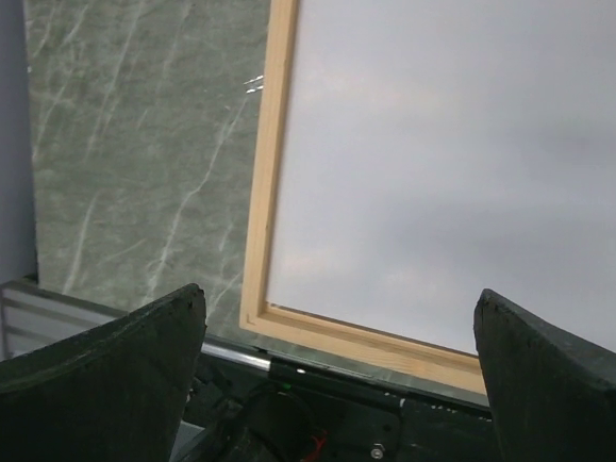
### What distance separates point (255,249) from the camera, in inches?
14.2 inches.

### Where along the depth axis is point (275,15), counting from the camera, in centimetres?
Looks like 32.0 centimetres.

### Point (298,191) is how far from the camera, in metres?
About 0.353 metres.

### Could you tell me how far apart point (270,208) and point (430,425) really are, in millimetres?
That's roughly 215 millimetres.

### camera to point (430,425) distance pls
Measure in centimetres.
35.8 centimetres or so.

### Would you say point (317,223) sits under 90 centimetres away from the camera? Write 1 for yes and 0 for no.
1

